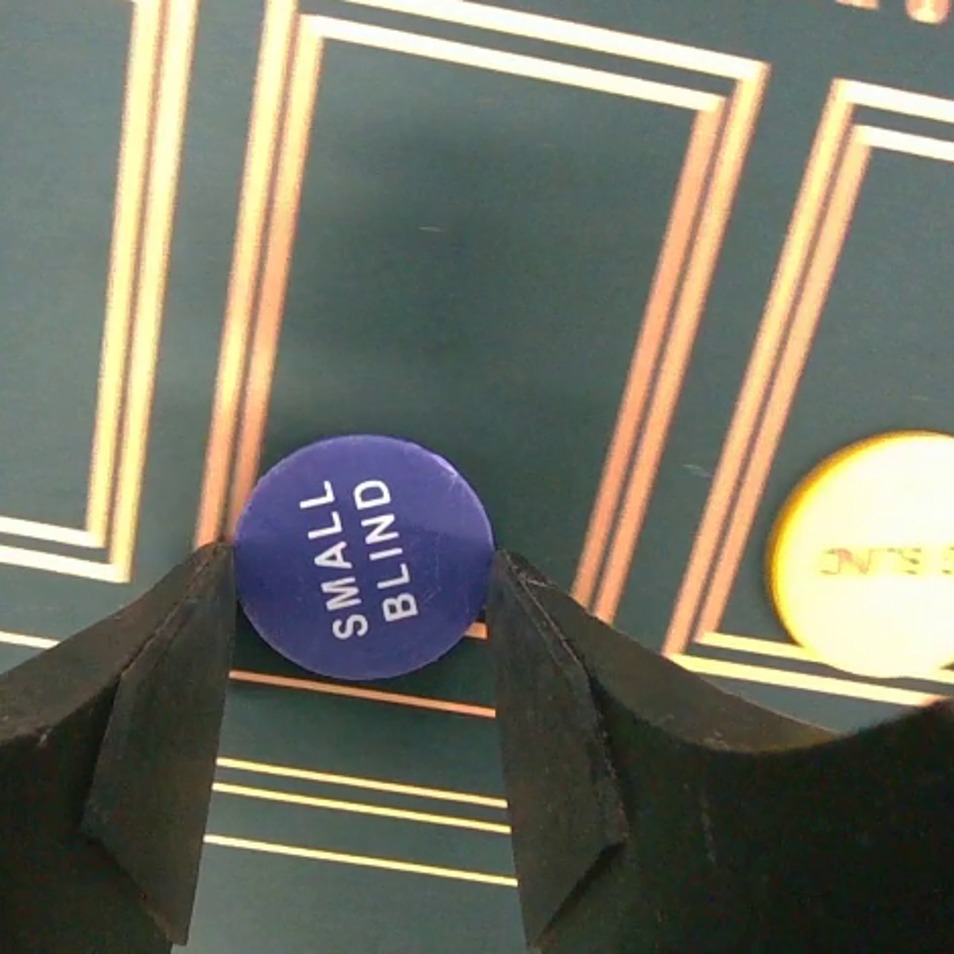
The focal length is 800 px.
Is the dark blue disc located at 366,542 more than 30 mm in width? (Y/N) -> Y
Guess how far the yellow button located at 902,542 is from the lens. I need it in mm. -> Approximately 147 mm.
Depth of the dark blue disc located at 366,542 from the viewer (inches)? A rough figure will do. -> 6 in.
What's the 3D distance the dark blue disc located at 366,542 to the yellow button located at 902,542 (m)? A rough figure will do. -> Somewhere around 0.10 m.
